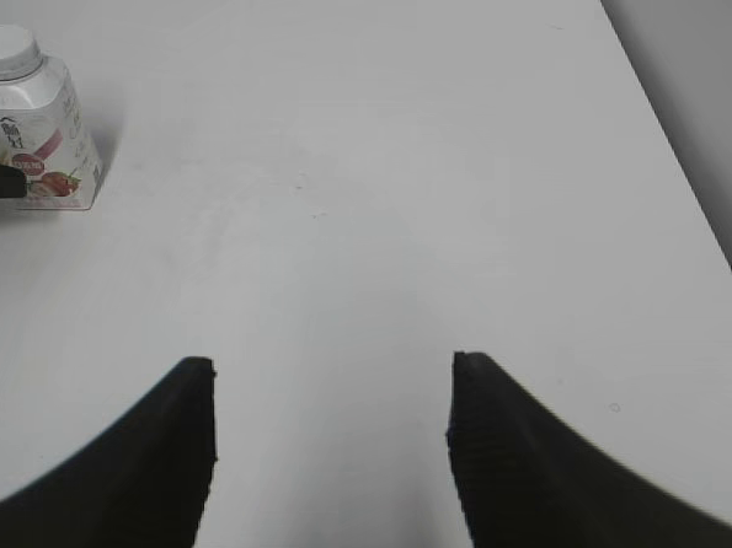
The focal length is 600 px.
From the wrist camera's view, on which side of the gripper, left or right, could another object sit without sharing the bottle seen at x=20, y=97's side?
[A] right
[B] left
A
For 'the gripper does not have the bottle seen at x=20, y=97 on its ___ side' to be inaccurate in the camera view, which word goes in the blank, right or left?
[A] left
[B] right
A
